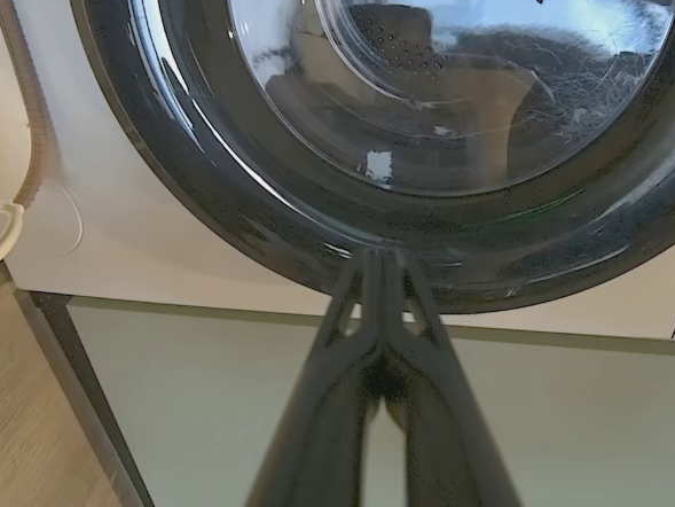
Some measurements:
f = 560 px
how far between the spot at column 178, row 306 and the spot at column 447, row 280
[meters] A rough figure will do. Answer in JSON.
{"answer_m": 0.29}
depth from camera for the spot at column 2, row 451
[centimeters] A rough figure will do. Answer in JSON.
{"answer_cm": 68}
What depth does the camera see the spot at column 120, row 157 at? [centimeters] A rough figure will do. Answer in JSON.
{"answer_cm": 49}
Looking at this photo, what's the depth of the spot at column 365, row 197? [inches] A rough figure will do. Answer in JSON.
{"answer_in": 17}
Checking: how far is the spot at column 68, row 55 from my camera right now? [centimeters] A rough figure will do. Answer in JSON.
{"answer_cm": 44}
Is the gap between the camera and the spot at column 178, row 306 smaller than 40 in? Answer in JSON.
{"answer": true}
